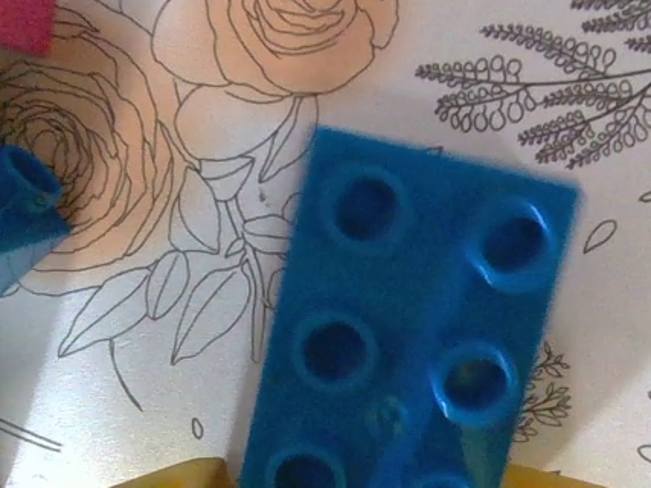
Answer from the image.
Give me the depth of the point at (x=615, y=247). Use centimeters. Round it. Approximately 8 centimetres.
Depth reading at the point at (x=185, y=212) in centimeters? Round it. It's 9 centimetres away.
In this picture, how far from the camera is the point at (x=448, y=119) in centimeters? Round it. Looks like 8 centimetres.
